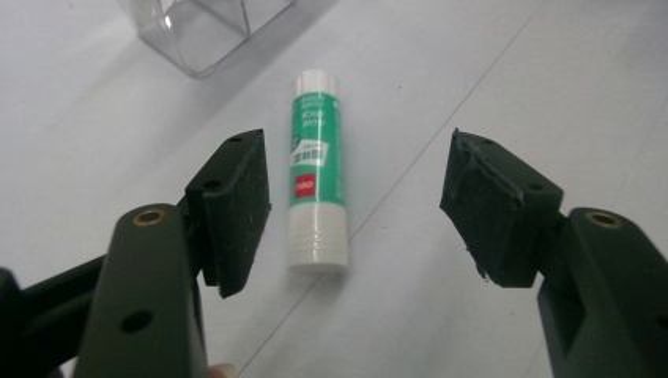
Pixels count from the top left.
### How far does the camera sit from the spot at pixel <32, 95>?
roughly 18.7cm

### From where the camera sits, does the spot at pixel <544, 155> lie nearer than the spot at pixel <424, 43>?
yep

### In this image, which is closer: the spot at pixel <467, 70> or the spot at pixel <174, 218>?
the spot at pixel <174, 218>

### What is the depth value of the spot at pixel <150, 30>?
roughly 19.9cm

### Find the real distance, not the image one, between the spot at pixel <150, 30> and the spot at pixel <467, 70>.
roughly 18.9cm

